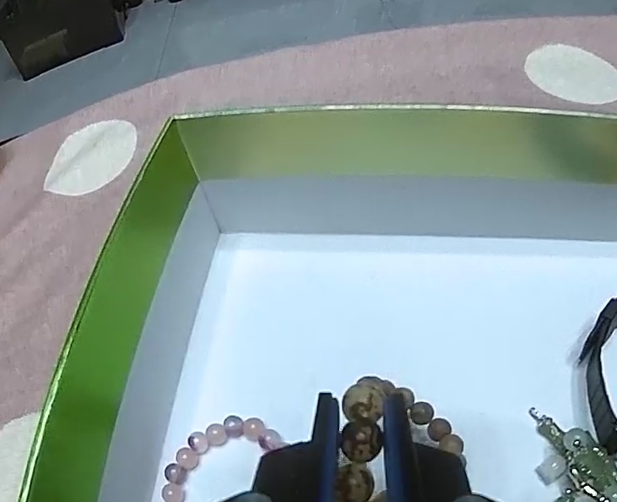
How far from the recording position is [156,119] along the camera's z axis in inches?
12.58

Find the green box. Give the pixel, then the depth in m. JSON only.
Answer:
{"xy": [88, 315], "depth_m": 0.146}

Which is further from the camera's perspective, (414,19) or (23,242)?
(414,19)

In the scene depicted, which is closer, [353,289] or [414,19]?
[353,289]

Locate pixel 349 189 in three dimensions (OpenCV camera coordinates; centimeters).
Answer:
(1.7, -2.5, 21.2)

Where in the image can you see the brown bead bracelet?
[358, 441]

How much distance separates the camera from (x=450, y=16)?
1.234m

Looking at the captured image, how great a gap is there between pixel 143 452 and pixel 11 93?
158.7 cm

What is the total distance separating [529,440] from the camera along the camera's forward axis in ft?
0.544

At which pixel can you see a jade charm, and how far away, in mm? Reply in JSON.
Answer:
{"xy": [586, 475], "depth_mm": 148}

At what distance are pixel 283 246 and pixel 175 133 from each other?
73mm

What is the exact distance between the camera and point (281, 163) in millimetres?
206

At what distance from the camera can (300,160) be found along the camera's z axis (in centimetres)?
20.2

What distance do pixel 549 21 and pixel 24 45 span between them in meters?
1.515

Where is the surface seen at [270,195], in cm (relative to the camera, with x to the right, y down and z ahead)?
(-1.6, -2.4, 22.2)

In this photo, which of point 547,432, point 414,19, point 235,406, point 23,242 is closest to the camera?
point 547,432

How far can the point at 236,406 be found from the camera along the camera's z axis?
0.193m

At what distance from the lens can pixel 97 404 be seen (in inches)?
5.80

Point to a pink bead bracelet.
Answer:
(190,461)

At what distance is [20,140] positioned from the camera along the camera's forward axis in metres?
0.346

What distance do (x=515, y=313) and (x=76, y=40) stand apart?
1.564 meters
